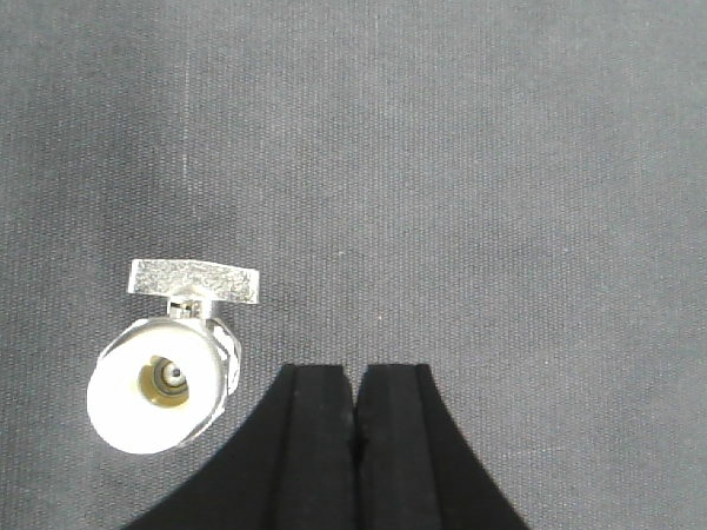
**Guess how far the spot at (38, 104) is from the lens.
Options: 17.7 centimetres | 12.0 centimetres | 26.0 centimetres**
26.0 centimetres

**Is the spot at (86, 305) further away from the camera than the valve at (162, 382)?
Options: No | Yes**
Yes

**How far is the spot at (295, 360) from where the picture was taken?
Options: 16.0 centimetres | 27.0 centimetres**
27.0 centimetres

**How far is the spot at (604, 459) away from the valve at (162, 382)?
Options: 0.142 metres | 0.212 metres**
0.212 metres

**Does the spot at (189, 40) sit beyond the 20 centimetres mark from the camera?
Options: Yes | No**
Yes

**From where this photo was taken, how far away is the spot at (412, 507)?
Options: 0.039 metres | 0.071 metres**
0.071 metres

